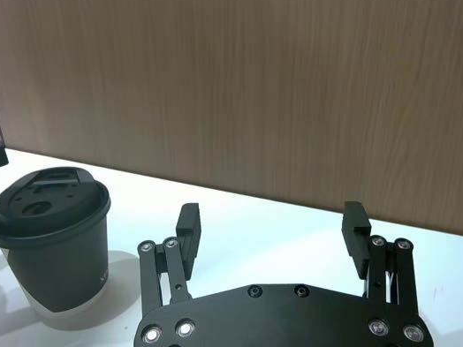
How big is the cup along its longest side? Give it in centimeters. A rough figure will do. Reply in plain English.
That's around 12 centimetres.
